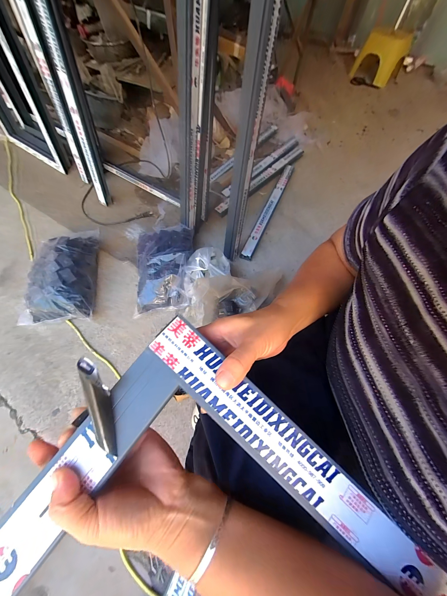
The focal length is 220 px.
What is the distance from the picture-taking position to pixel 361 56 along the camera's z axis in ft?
5.579

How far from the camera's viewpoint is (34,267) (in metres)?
0.781

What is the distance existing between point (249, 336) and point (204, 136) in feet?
2.502

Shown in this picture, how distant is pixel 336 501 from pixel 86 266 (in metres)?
0.928

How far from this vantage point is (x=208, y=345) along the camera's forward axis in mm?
222

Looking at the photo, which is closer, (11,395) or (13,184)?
(11,395)

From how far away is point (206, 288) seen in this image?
2.206 feet

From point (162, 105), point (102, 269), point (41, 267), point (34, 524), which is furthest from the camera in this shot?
point (162, 105)

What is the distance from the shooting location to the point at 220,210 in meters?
1.021

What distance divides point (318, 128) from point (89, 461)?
187.7 cm

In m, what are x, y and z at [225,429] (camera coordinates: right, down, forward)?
(0.002, 0.124, 0.206)

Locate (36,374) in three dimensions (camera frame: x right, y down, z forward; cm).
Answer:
(-61.4, 25.1, 71.4)

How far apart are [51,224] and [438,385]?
138.1 centimetres

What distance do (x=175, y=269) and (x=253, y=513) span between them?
663 mm

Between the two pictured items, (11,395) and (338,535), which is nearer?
(338,535)

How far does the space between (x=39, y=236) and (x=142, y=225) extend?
47.3 cm

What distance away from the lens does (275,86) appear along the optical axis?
1.381m

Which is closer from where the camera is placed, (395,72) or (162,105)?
(162,105)

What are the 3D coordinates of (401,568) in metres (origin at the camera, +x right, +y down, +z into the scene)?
(0.161, 0.245, 0.197)

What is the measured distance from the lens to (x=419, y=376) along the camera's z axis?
17.9cm

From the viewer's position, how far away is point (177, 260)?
77.2 centimetres

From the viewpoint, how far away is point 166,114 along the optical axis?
1.337m

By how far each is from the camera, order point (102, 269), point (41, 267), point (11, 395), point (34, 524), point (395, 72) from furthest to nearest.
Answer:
point (395, 72) > point (102, 269) > point (41, 267) > point (11, 395) > point (34, 524)
